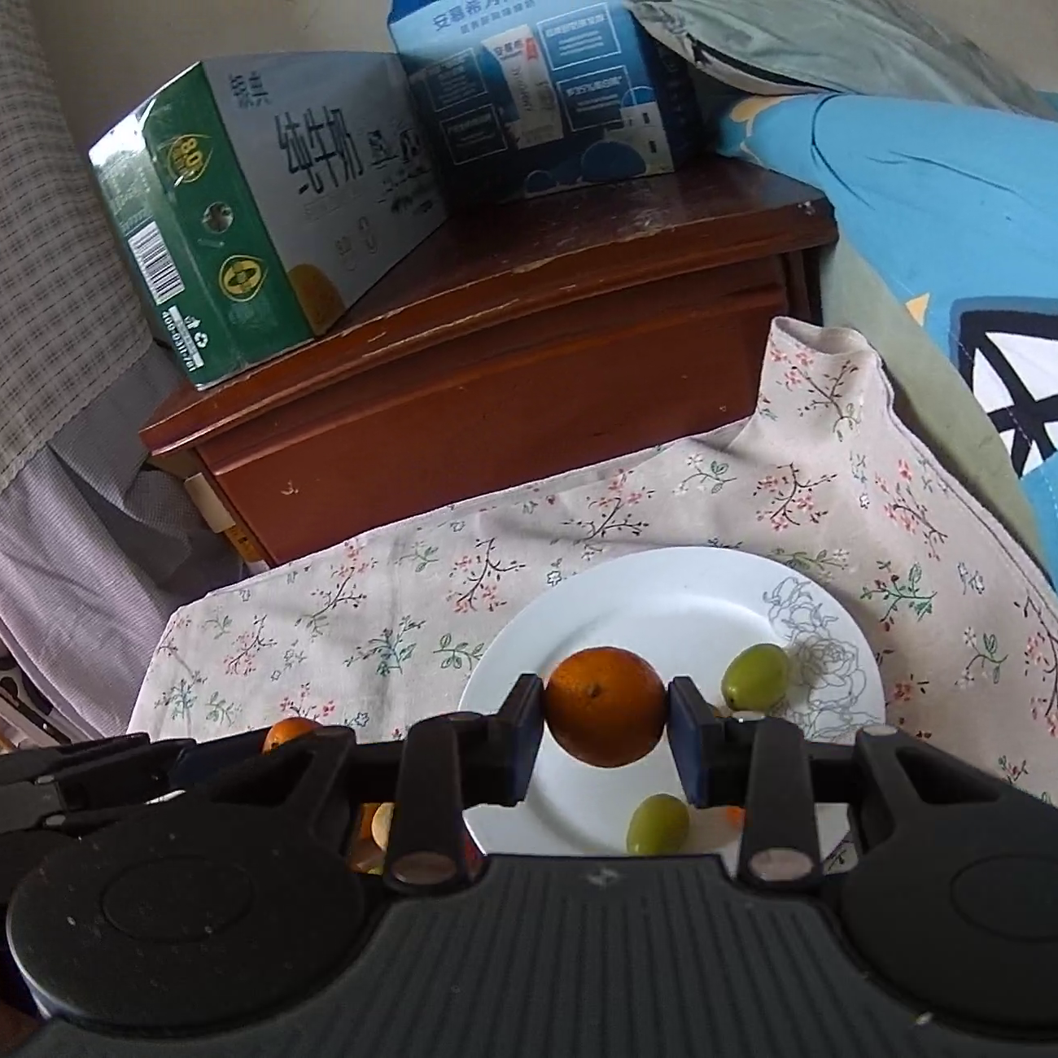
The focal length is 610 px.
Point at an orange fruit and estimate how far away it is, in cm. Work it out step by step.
Position in the image: (602, 703)
Opposite edges: (605, 647), (605, 767)
Size in pixels = 767 - 647 = 120 px
Real size ≈ 2.9 cm
Distance = focal length × real size / size in pixels = 610 × 2.9 / 120 = 14.7 cm
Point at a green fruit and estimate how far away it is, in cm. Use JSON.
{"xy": [661, 820], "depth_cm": 22.3}
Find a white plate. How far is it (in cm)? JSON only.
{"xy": [688, 608], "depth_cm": 32.4}
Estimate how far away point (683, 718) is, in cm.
11.3
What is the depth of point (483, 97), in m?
0.434
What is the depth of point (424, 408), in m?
0.380
